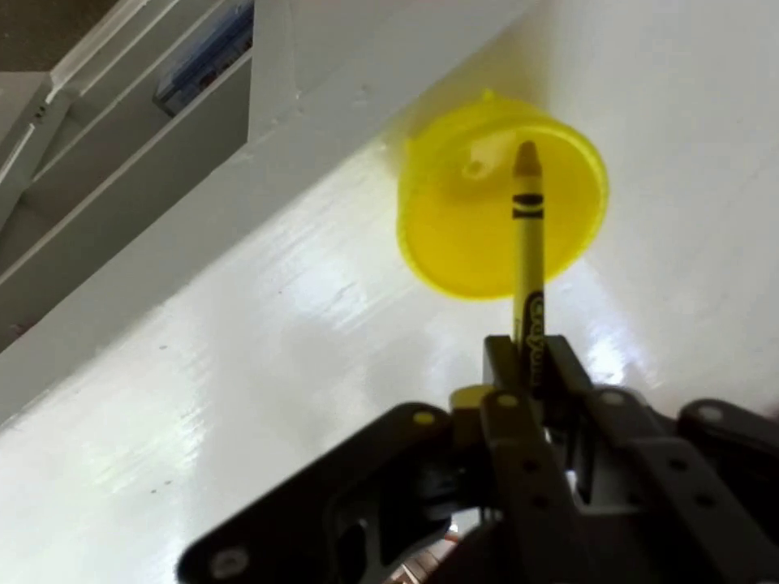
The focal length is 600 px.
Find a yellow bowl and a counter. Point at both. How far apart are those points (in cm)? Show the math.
Yellow bowl: pixel (458, 226), depth ≈ 17.8 cm
Counter: pixel (304, 325), depth ≈ 22.3 cm
Gap in the image plane ≈ 6.4 cm
Depth gap = 22.3 - 17.8 = 4.5 cm
Distance = sqrt(gap in the image plane^2 + depth gap^2) = sqrt(6.4^2 + 4.5^2) = 7.8 cm
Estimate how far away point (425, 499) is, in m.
0.121
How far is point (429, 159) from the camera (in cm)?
15.8
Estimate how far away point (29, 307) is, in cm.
65.3
